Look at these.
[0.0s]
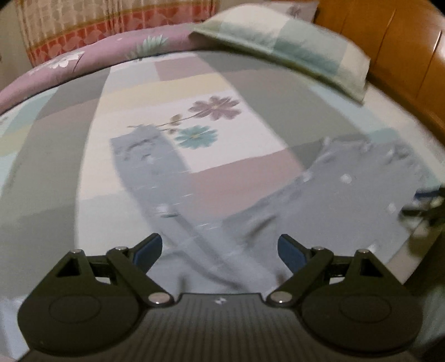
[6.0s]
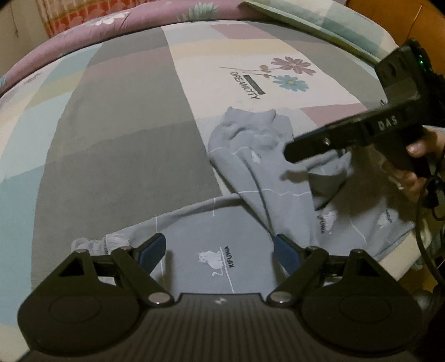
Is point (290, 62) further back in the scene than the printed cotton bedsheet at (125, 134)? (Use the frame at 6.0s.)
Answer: Yep.
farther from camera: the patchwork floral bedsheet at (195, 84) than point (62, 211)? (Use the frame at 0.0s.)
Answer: Yep.
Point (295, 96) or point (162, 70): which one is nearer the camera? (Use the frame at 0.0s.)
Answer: point (295, 96)
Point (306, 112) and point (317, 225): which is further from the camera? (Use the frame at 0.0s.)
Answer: point (306, 112)
